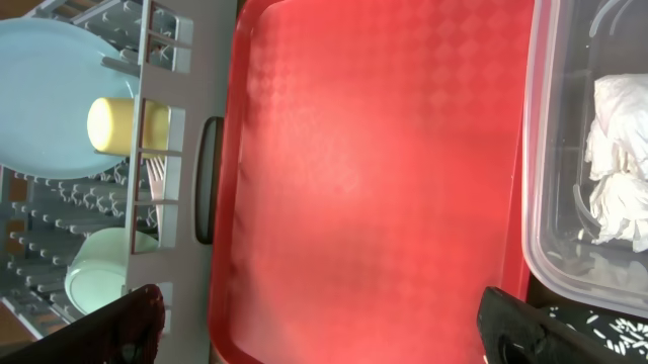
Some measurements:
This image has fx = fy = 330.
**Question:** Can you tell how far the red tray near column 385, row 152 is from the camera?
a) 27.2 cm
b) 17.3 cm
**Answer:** a

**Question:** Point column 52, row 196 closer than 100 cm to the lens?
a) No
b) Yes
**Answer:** b

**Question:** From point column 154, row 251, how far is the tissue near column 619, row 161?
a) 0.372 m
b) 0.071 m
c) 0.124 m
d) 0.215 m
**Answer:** a

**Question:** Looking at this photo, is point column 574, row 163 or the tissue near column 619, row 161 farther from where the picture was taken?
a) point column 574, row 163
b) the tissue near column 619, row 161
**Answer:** a

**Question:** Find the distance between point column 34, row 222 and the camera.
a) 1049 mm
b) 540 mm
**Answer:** b

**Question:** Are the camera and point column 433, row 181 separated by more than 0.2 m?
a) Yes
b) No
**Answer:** a

